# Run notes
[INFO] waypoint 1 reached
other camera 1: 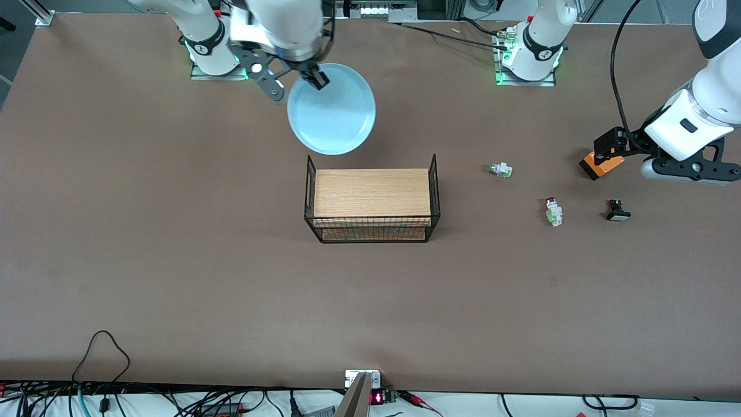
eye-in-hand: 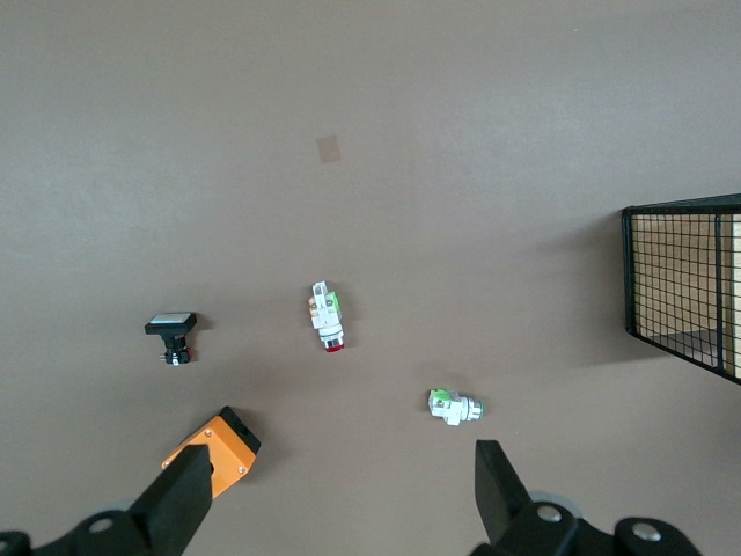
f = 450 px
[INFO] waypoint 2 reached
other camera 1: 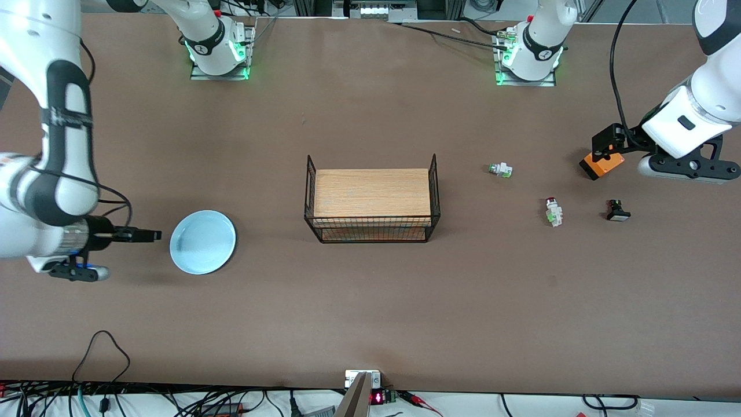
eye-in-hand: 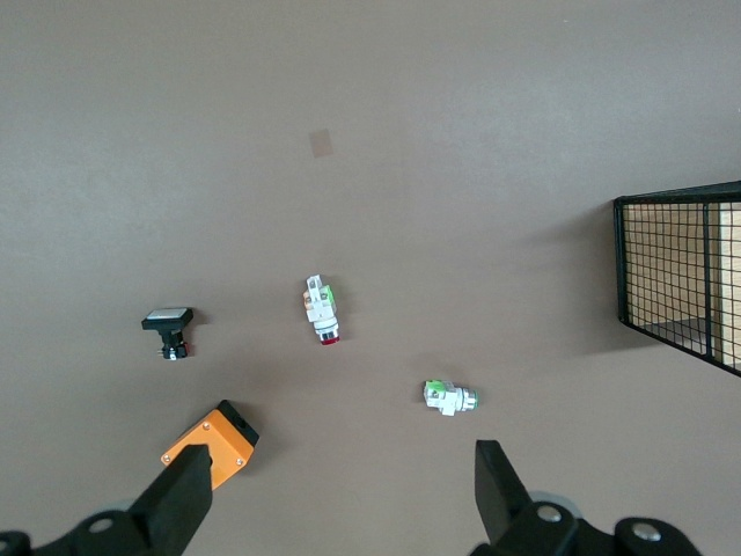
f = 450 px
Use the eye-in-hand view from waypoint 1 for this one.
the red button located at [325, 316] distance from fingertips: 35.6 cm
